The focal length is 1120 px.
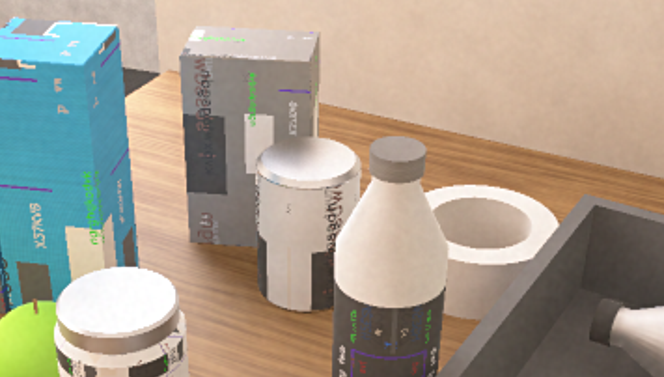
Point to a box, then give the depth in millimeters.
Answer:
(241, 118), 836 millimeters

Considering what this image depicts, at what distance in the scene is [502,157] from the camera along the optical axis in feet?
3.396

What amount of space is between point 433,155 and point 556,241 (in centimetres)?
28.6

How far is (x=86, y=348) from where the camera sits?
59.6 cm

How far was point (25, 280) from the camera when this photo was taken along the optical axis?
0.757m

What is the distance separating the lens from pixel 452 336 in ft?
2.596

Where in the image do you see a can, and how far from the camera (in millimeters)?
[303,219], 769 millimeters

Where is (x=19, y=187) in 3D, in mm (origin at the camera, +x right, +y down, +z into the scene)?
(-203, -1, 720)

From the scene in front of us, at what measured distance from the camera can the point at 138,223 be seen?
91.9cm

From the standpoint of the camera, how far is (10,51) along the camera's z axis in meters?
0.688

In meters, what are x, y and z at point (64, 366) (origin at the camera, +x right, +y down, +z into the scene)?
(-0.149, 0.099, 0.611)

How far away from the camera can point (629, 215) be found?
2.622ft

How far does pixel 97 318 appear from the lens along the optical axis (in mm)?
602
